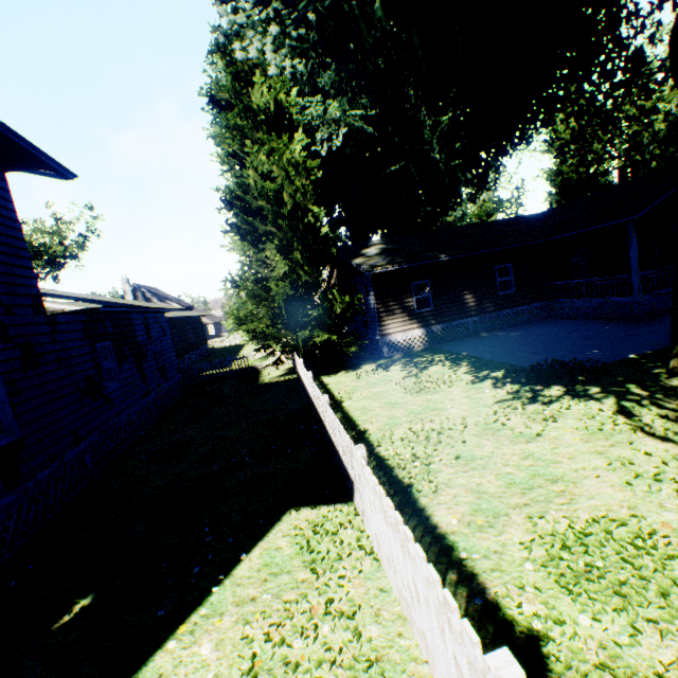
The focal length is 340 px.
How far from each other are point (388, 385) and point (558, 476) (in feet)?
24.0

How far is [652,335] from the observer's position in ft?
40.4

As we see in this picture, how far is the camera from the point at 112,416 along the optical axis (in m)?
10.7

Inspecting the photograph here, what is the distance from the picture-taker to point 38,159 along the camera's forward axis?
7703mm

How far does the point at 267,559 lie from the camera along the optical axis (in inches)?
194

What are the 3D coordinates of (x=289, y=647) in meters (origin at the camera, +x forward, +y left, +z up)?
(3.59, 0.52, -3.27)

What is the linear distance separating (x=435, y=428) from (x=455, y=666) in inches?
234

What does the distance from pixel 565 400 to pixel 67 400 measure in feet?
40.9

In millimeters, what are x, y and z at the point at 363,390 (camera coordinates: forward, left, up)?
(12531, -920, -1899)

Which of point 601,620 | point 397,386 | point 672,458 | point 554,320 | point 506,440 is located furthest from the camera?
point 554,320

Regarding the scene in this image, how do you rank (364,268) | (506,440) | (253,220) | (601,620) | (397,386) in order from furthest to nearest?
(364,268) > (253,220) > (397,386) > (506,440) > (601,620)

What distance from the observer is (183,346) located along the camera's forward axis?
30.2 metres

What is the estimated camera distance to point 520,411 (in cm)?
796

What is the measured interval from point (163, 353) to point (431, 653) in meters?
16.9

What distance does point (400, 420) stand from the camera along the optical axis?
9.08 m

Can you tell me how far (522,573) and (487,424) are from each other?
4.19 meters

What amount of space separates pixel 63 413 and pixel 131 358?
16.0 feet

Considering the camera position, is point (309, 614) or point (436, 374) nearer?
point (309, 614)

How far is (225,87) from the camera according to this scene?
48.8 feet

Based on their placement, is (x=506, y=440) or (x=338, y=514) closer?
(x=338, y=514)

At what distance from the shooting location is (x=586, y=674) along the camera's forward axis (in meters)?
2.84

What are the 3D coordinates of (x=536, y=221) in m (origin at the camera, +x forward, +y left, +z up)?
(21.72, -12.66, 7.50)
